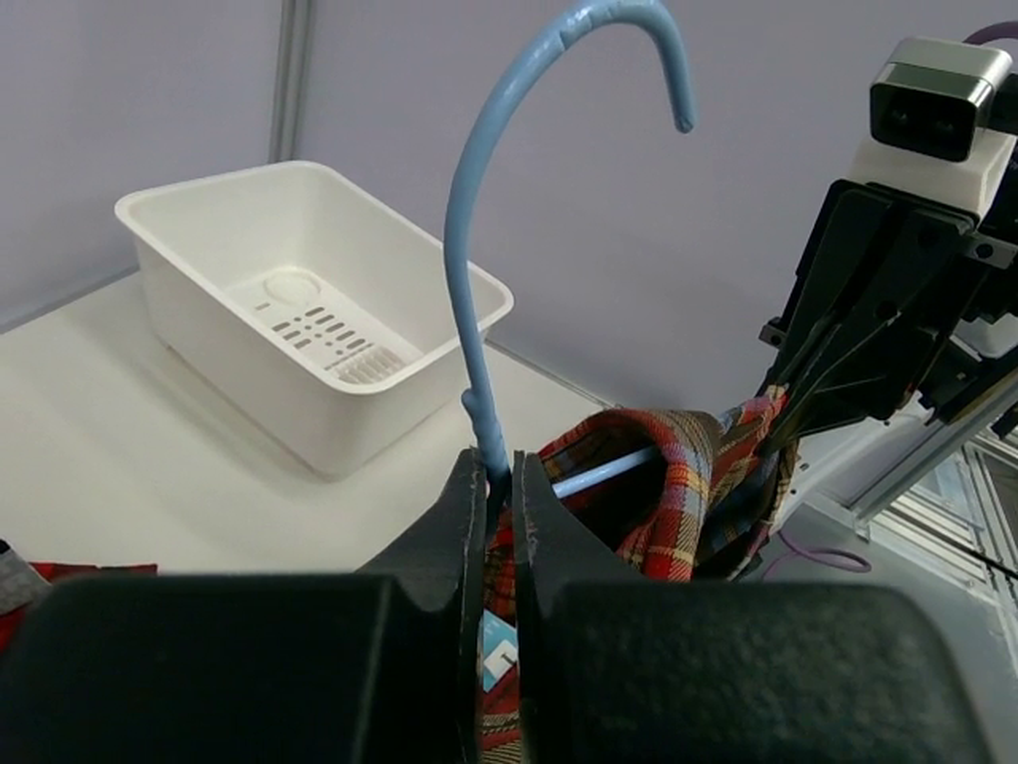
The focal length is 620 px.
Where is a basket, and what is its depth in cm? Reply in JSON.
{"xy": [303, 295], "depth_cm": 82.2}
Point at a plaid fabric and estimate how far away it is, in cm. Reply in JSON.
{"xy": [687, 513], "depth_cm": 17.3}
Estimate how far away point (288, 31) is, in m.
0.84
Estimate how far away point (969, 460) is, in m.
1.16
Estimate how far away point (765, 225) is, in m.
0.76
